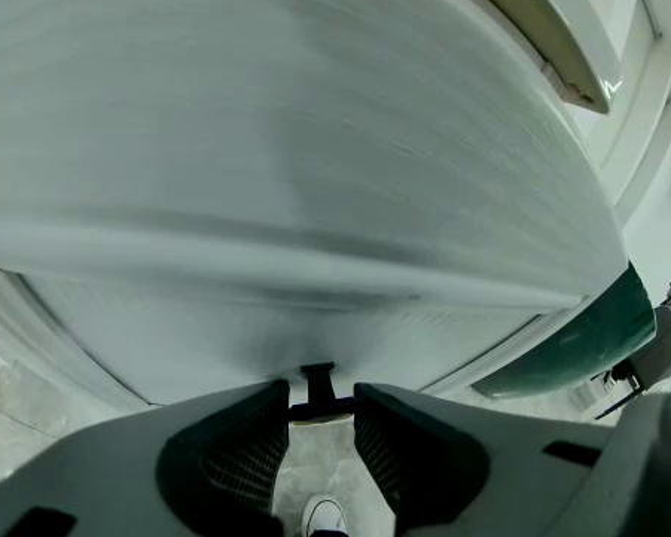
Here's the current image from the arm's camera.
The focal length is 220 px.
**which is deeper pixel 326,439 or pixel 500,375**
Pixel 500,375.

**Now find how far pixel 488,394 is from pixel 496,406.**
10.0 cm.

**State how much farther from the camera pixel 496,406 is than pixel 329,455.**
30.6 cm.

